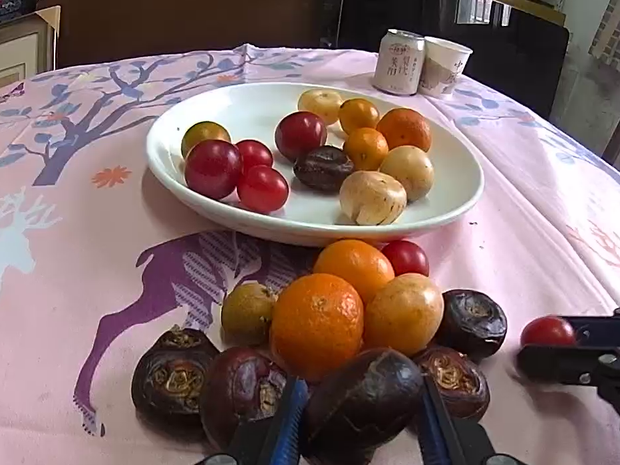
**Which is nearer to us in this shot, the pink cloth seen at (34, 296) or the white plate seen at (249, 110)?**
pink cloth

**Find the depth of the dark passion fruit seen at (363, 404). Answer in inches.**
4.1

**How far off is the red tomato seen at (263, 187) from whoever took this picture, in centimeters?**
23.6

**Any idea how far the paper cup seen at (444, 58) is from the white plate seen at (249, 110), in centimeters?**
31.6

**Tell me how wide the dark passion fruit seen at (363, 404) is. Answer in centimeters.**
2.5

